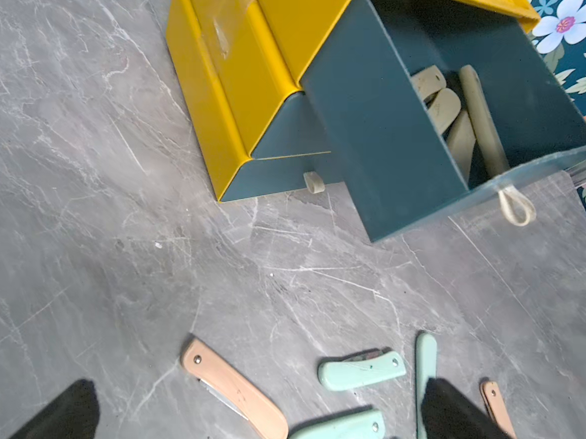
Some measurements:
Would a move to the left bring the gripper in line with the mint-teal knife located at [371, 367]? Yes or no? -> No
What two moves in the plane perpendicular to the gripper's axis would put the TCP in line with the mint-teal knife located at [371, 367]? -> 97 mm right and 180 mm down.
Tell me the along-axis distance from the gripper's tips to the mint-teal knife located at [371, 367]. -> Roughly 153 mm.
